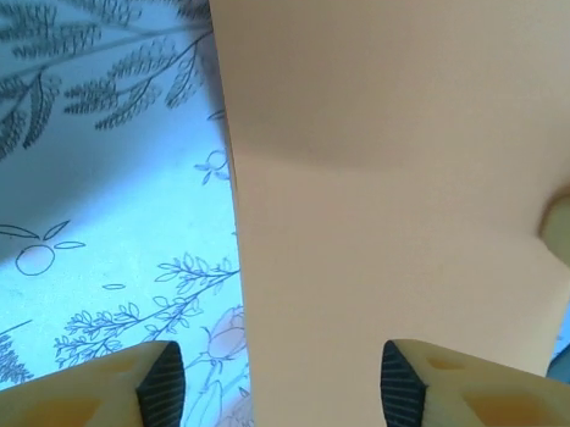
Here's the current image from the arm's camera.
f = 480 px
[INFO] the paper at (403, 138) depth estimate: 12.3 centimetres
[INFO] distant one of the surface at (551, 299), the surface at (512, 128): the surface at (551, 299)
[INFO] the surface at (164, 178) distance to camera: 12.5 centimetres
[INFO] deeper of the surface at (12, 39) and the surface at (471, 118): the surface at (471, 118)
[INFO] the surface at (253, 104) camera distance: 12.6 centimetres
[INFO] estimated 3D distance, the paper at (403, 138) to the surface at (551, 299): 6.6 centimetres
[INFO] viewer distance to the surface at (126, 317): 13.2 centimetres
